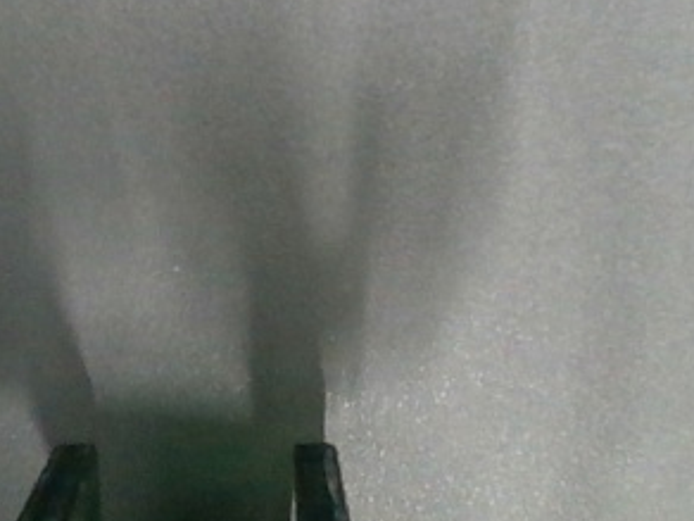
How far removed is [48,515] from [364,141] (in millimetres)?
76

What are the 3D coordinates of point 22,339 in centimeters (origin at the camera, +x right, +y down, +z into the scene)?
(-5.8, 1.4, 16.1)

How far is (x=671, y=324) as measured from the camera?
0.546 ft

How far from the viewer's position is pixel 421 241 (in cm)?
15.9

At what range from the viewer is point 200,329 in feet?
0.533

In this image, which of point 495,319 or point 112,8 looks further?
point 495,319

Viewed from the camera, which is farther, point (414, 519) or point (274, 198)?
point (414, 519)

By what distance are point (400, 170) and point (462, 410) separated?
46 millimetres

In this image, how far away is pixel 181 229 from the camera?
0.512 ft

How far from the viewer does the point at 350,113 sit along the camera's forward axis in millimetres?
151

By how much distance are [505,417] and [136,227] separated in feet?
0.242

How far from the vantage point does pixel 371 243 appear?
0.159 meters

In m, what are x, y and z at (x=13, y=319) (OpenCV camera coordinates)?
(-0.059, 0.011, 0.160)

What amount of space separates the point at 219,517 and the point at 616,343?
3.11 inches

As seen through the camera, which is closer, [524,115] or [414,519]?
[524,115]

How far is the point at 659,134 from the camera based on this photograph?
0.509ft

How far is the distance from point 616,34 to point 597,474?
79mm

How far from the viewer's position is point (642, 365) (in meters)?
0.169

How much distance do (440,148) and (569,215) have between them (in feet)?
0.081

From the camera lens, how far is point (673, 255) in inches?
6.39

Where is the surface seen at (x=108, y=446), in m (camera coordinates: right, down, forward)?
(-0.044, 0.034, 0.170)
